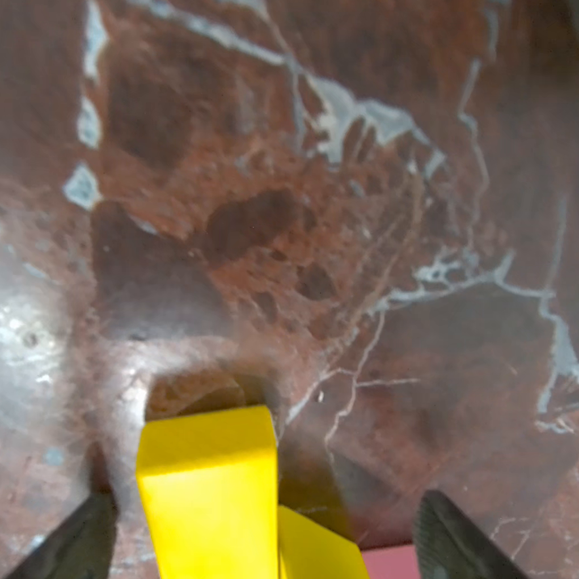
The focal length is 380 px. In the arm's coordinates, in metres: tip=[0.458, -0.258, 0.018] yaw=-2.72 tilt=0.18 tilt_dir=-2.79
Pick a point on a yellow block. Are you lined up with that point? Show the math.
Yellow block: at (211, 517)
Spot straight below the gripper: (265, 512)
Gap right in the picture ≈ -0.013 m
Gap up in the picture ≈ 0.010 m
Picture right, in the arm's axes = (cos(yaw), sin(yaw)) = (cos(-2.72), sin(-2.72)) = (-0.912, -0.409)
Picture up, in the arm's axes = (-sin(yaw), cos(yaw)) = (0.409, -0.912)
Move = gap right × picture right + gap up × picture up = -0.013 × (-0.912, -0.409) + 0.010 × (0.409, -0.912) = (0.016, -0.004) m
Target = tip + move = (0.458, -0.258) + (0.016, -0.004) = (0.474, -0.262) m
Length of the move = √(0.016² + (-0.004)²) = 0.016 m
Lined up (within 0.02 m)? 0.016 < 0.02, so yes
